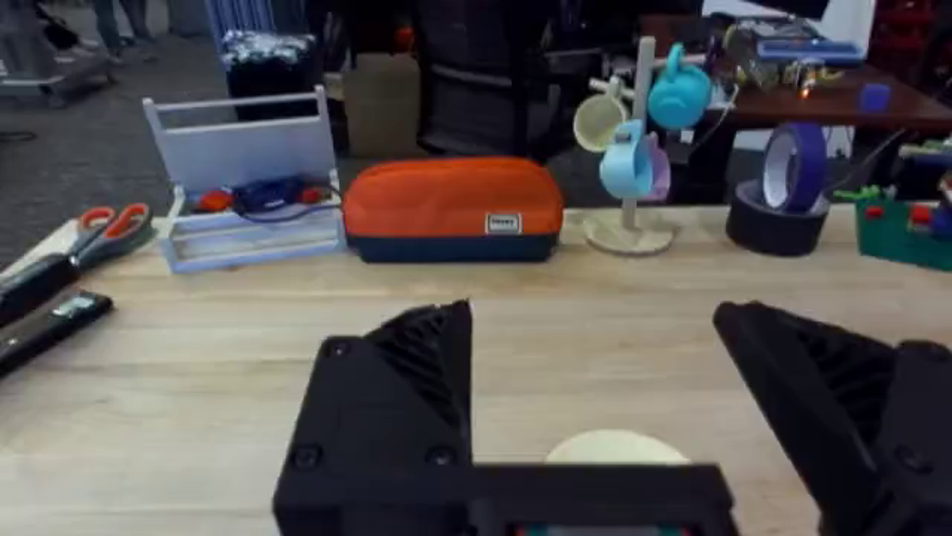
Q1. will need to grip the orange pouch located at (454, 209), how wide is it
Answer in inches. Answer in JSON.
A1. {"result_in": 4.2}

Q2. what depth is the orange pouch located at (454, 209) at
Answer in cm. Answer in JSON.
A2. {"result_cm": 55.8}

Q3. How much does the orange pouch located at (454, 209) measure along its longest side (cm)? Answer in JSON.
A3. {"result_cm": 22.9}

